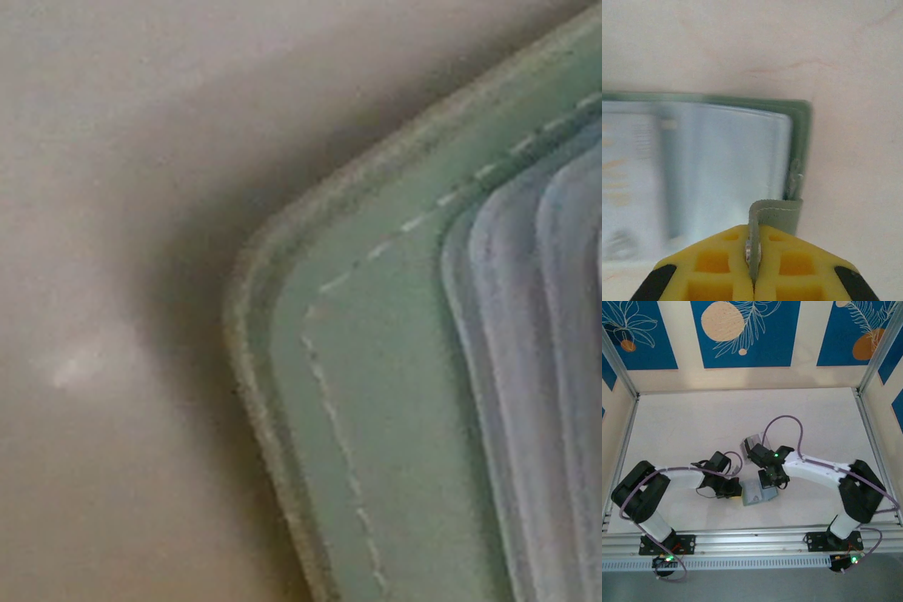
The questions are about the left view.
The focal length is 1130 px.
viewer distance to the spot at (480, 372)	7.2 cm
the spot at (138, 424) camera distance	6.3 cm
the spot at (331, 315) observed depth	6.5 cm
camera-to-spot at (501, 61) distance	7.0 cm
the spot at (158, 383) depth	6.3 cm
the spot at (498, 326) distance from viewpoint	7.1 cm
